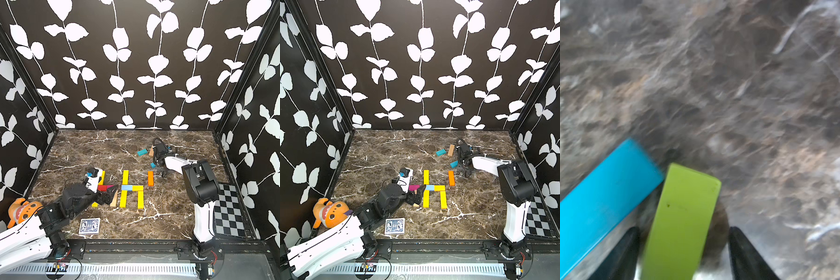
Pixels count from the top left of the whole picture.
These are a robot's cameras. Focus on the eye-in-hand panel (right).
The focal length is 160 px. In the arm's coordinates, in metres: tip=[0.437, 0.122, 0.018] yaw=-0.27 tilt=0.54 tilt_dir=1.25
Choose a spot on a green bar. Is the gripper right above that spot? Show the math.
Green bar: at (683, 213)
Going straight down, the gripper lands at: (683, 233)
Error right in the picture: about 0.000 m
Error up in the picture: about 0.016 m
Picture right, in the arm's axes = (cos(yaw), sin(yaw)) = (cos(-0.27), sin(-0.27)) = (0.964, -0.267)
Picture up, in the arm's axes = (-sin(yaw), cos(yaw)) = (0.267, 0.964)
Move = error right * picture right + error up * picture up = 0.000 * (0.964, -0.267) + 0.016 * (0.267, 0.964) = (0.004, 0.015) m
Target = tip + move = (0.437, 0.122) + (0.004, 0.015) = (0.441, 0.137) m
Length of the move = sqrt(0.004^2 + 0.015^2) = 0.016 m
Lined up (within 0.02 m)? 0.016 < 0.02, so yes
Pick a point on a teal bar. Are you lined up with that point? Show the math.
Teal bar: at (587, 213)
Going straight down, the gripper lands at: (683, 233)
Error right in the picture: about -0.053 m
Error up in the picture: about 0.014 m
Picture right, in the arm's axes = (cos(yaw), sin(yaw)) = (cos(-0.27), sin(-0.27)) = (0.964, -0.267)
Picture up, in the arm's axes = (-sin(yaw), cos(yaw)) = (0.267, 0.964)
Move = error right * picture right + error up * picture up = -0.053 * (0.964, -0.267) + 0.014 * (0.267, 0.964) = (-0.047, 0.028) m
Target = tip + move = (0.437, 0.122) + (-0.047, 0.028) = (0.390, 0.150) m
Length of the move = sqrt((-0.047)^2 + 0.028^2) = 0.055 m
Lined up (within 0.02 m)? 0.055 >= 0.02, so no
